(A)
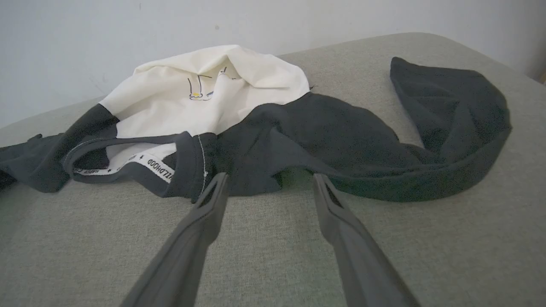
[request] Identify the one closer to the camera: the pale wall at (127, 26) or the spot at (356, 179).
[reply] The closer one is the spot at (356, 179).
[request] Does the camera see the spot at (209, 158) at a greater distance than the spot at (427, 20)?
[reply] no
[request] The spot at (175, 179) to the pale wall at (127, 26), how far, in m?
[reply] Straight line: 0.522 metres.
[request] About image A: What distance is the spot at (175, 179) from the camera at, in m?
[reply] Estimated at 0.153 metres.
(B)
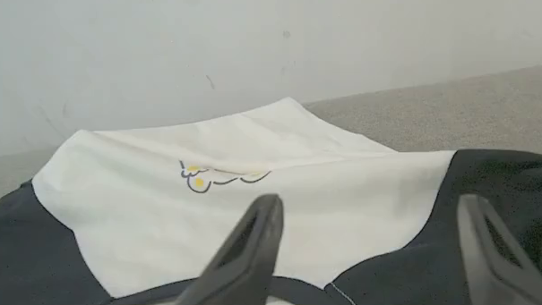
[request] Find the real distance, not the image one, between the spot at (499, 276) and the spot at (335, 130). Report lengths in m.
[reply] I get 0.309 metres.
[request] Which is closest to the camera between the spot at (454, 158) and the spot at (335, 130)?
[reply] The spot at (454, 158) is nearer.
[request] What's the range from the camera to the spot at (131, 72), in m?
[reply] The camera is 0.664 metres from the spot at (131, 72).
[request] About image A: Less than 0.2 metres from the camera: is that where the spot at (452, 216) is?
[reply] yes
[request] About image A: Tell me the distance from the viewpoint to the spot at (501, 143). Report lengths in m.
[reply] Looks like 0.147 metres.
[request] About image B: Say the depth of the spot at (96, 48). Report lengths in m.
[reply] Close to 0.654 metres.
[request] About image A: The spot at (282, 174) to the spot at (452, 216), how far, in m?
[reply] roughly 0.124 metres
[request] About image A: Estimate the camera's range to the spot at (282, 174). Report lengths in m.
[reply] The depth is 0.181 metres.
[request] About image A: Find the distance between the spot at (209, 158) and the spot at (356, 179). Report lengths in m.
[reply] Best guess: 0.112 metres.
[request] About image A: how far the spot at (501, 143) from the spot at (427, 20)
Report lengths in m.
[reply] It's about 0.506 metres.
